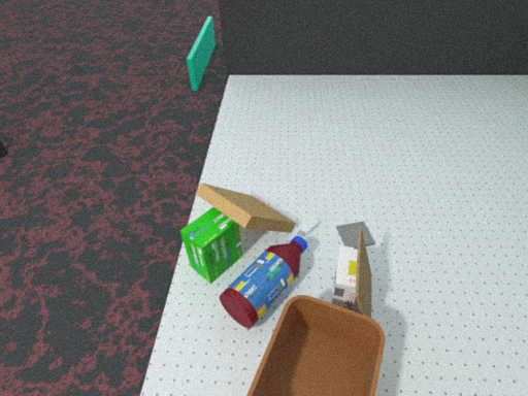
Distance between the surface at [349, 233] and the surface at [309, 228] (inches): 3.0 in
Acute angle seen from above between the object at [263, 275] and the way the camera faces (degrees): 41°
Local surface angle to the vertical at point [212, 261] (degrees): 0°
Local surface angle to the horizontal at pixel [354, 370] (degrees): 0°
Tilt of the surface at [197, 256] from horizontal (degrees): 90°
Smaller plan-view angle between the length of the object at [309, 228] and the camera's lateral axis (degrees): 46°
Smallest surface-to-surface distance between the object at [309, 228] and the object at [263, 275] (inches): 1.5 in
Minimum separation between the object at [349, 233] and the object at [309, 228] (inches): 1.3 in
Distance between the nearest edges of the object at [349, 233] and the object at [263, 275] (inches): 3.2 in
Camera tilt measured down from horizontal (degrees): 44°
